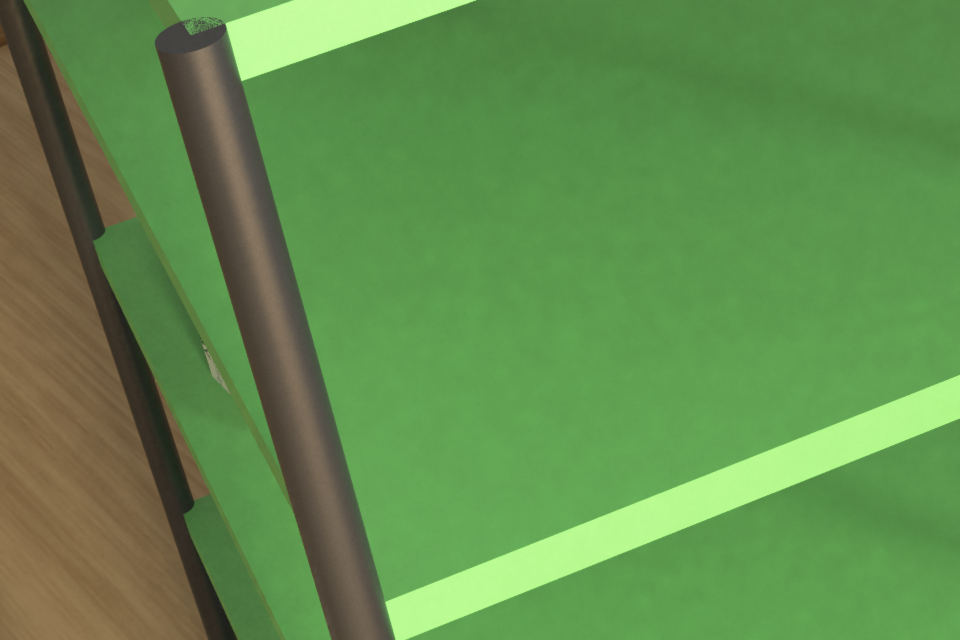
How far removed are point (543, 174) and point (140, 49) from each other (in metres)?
0.17

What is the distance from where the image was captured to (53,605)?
1.22 m

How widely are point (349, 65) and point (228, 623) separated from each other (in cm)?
40.7

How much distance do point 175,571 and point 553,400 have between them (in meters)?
0.70

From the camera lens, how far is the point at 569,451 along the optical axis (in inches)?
21.23

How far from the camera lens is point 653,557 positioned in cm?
72.0

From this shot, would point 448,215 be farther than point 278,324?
Yes

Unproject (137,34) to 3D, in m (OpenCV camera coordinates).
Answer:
(-0.109, -0.091, 0.755)

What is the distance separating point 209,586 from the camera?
103.7 cm

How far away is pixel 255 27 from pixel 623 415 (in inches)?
6.12

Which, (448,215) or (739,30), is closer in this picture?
(448,215)

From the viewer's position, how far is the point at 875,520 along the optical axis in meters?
0.71

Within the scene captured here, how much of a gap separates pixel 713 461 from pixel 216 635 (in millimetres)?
562

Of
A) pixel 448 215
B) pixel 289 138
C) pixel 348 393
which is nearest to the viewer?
pixel 348 393

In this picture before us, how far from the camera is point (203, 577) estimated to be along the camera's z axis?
1034 mm

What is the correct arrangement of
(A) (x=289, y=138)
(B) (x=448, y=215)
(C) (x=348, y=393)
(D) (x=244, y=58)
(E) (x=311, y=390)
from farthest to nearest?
(A) (x=289, y=138)
(B) (x=448, y=215)
(C) (x=348, y=393)
(E) (x=311, y=390)
(D) (x=244, y=58)

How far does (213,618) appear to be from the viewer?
1.05 meters

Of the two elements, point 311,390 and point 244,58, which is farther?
point 311,390

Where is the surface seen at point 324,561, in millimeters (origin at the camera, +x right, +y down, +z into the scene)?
(-32, 50, 491)

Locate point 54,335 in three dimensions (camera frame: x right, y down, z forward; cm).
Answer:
(-25.7, 0.9, 143.5)

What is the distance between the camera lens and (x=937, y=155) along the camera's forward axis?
612mm

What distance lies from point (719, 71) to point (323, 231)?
12.2cm

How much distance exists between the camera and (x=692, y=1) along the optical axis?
2.311 ft
